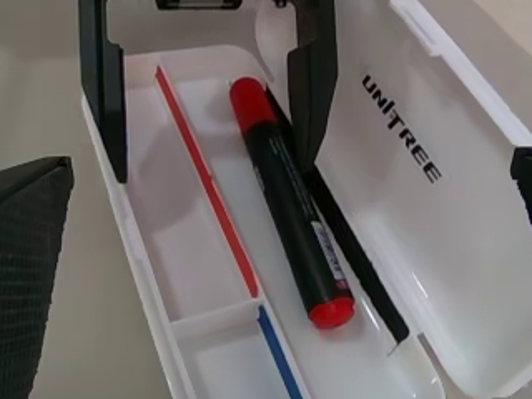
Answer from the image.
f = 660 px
I'm wondering whether the red marker is less wide than 3.7 cm.
yes
